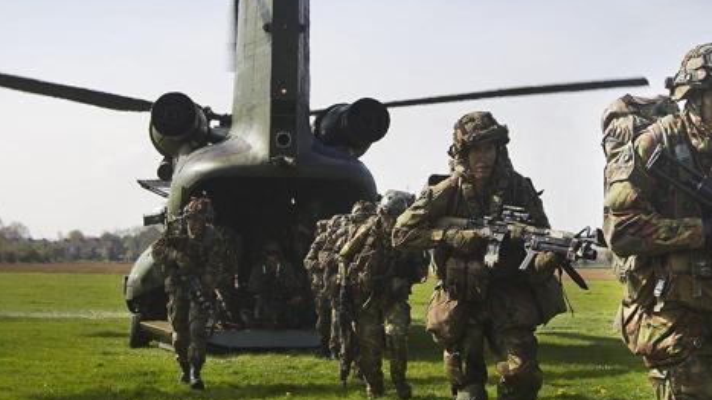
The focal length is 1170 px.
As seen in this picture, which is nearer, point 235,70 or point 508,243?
point 508,243

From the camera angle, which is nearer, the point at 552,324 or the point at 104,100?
the point at 104,100

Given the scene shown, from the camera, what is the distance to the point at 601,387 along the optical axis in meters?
12.4

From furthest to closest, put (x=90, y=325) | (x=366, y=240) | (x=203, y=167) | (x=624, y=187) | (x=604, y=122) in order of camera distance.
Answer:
1. (x=90, y=325)
2. (x=203, y=167)
3. (x=366, y=240)
4. (x=604, y=122)
5. (x=624, y=187)

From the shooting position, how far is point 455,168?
8022 millimetres

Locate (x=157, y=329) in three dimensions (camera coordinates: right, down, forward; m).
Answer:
(-2.83, 1.84, 16.85)

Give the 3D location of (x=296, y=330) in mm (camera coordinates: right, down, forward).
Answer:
(-810, 1780, 16047)

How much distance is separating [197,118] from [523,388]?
1009cm

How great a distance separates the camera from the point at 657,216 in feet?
19.8

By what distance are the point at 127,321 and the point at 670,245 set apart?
21.2 metres

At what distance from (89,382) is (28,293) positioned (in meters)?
27.3

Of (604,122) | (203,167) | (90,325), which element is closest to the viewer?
(604,122)

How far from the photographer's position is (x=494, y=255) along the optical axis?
7.33m

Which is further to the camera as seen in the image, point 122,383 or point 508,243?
point 122,383

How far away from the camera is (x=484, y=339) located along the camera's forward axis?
25.2 ft

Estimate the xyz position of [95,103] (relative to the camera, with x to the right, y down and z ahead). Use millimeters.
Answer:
(-3665, -1365, 16566)

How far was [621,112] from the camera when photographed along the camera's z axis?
23.7 ft

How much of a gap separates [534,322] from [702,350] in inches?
69.9

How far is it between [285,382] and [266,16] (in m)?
4.83

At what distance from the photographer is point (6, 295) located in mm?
37963

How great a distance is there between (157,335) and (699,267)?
40.2 ft

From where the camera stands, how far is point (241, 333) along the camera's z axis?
15.8m

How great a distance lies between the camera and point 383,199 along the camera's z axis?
1358 cm
